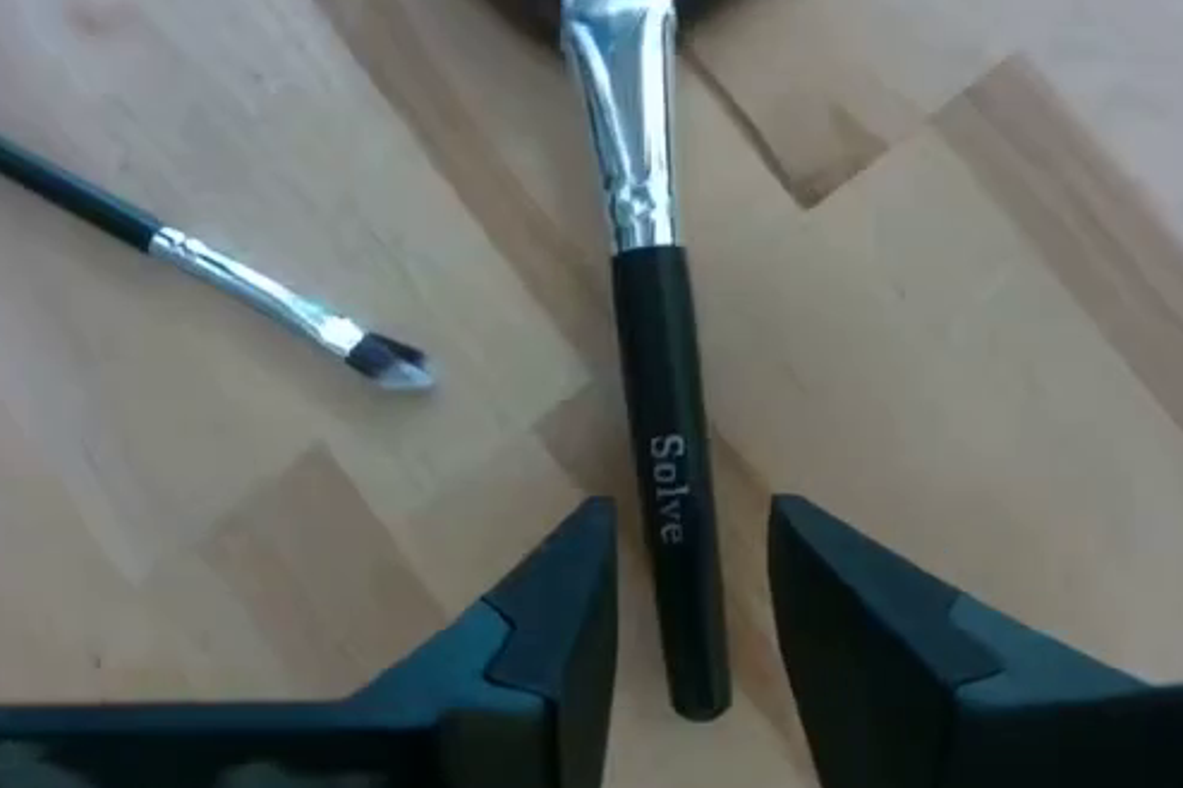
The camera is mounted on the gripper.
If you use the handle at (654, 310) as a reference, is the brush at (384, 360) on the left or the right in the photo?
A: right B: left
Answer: B
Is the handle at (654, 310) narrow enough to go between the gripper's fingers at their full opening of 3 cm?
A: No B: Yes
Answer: B
